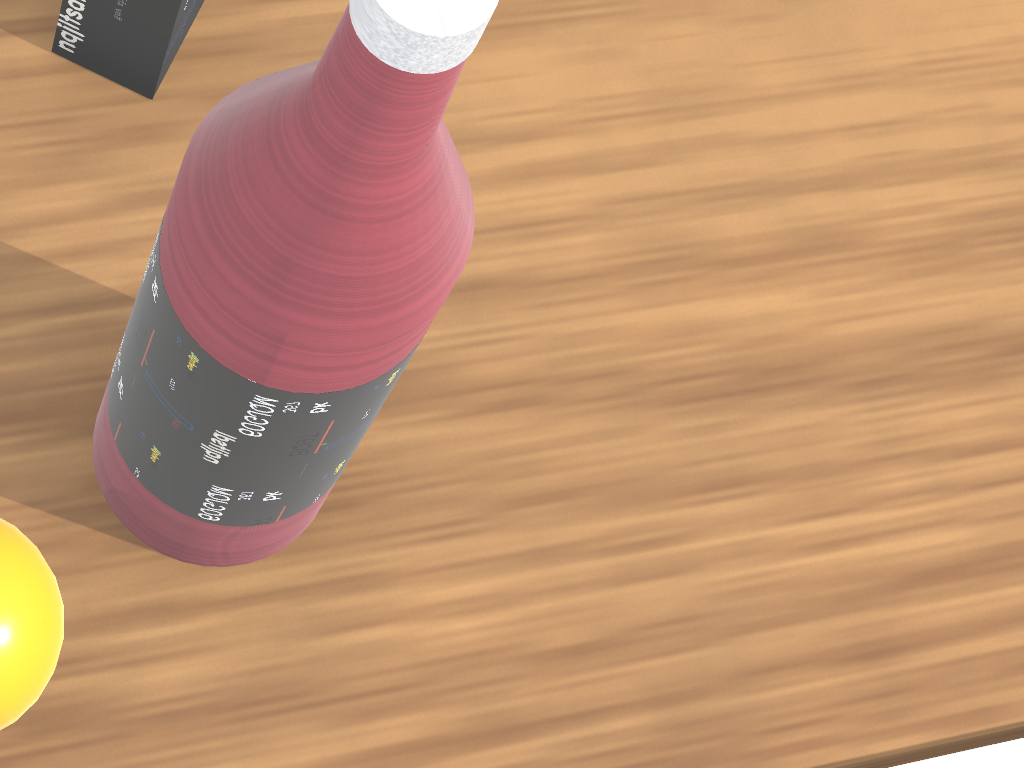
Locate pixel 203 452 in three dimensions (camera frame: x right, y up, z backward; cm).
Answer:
(-8.6, -1.9, -74.4)

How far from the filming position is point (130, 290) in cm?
85.4

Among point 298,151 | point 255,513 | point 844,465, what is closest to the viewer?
point 298,151

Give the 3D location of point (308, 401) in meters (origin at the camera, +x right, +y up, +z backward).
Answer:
(-0.053, -0.005, -0.699)

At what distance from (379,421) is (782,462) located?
13.8cm

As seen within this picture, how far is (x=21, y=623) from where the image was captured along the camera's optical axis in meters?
0.746

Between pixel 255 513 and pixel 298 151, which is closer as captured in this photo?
pixel 298 151

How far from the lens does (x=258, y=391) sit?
695 millimetres

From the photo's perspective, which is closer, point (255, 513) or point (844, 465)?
point (255, 513)

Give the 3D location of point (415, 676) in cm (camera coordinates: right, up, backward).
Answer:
(-3.0, -9.1, -83.2)

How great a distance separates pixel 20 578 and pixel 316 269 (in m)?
0.162

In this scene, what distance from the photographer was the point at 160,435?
753 mm

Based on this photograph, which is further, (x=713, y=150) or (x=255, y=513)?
(x=713, y=150)

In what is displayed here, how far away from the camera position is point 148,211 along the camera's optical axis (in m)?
0.866

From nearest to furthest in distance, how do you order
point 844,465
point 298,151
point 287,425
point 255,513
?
point 298,151 → point 287,425 → point 255,513 → point 844,465

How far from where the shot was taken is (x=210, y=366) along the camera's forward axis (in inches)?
27.38

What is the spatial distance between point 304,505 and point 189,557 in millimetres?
49

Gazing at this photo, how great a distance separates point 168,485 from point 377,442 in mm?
100

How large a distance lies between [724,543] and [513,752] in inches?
4.07

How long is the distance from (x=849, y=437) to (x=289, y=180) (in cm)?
32.4

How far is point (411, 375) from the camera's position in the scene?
2.851 ft

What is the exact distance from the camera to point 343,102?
603mm

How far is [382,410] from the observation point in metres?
0.862
